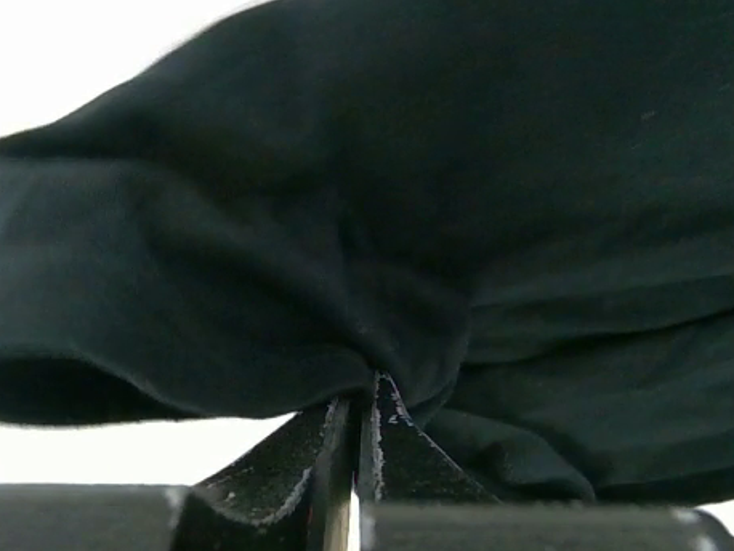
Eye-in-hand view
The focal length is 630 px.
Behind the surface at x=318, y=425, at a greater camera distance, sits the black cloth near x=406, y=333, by 5.4 cm.
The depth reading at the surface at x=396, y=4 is 12.2 cm.
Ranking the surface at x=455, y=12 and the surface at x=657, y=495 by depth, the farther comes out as the surface at x=657, y=495.
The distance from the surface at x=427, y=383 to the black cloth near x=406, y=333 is 1.7 cm.
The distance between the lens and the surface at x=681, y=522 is 3.2 cm.
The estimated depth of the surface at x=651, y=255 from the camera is 15.6 cm.
